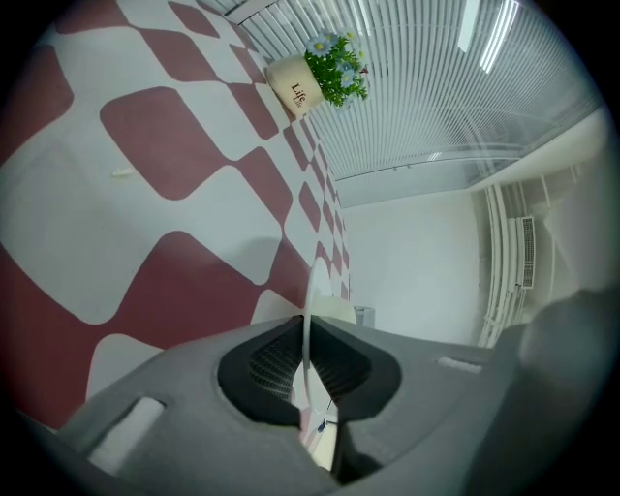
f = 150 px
nearer the camera? the spot at [362, 169] or the spot at [376, 321] the spot at [362, 169]
nearer the camera? the spot at [409, 287] or the spot at [277, 300] the spot at [277, 300]
nearer the camera? the spot at [357, 232] or the spot at [299, 149] the spot at [299, 149]
camera to the spot at [367, 269] distance pls
Round it. Say it as you would aloud. two hundred thirty-two centimetres
